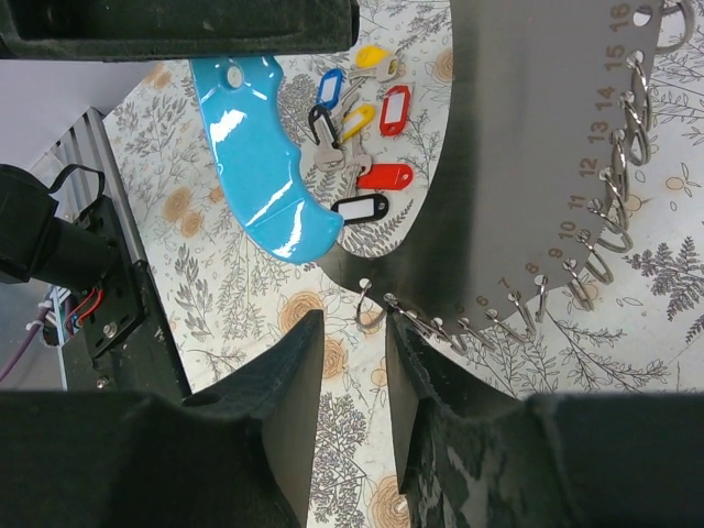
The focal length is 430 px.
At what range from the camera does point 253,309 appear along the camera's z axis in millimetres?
348

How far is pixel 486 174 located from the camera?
0.398 feet

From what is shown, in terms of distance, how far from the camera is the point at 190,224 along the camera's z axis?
422mm

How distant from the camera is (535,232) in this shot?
0.411 ft

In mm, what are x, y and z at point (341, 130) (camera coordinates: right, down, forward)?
(-12, -120, 372)

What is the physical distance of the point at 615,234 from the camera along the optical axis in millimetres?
246

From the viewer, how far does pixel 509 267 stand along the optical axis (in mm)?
130

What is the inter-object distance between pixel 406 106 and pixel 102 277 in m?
0.339

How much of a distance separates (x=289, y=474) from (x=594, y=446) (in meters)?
0.060

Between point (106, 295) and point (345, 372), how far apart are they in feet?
0.919

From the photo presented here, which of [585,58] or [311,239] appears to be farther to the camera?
[311,239]

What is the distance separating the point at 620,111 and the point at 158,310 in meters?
0.395

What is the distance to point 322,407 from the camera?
0.951 ft

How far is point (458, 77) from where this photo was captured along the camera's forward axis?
11.3cm

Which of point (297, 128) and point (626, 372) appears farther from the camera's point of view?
point (297, 128)

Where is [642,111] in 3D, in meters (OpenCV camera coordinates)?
(0.075, -0.041, 0.111)

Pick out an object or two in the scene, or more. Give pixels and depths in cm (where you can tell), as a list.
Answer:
- keys [352,138]: 36.6 cm
- keyring [613,222]

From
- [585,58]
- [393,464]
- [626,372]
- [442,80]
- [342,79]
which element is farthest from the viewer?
[342,79]
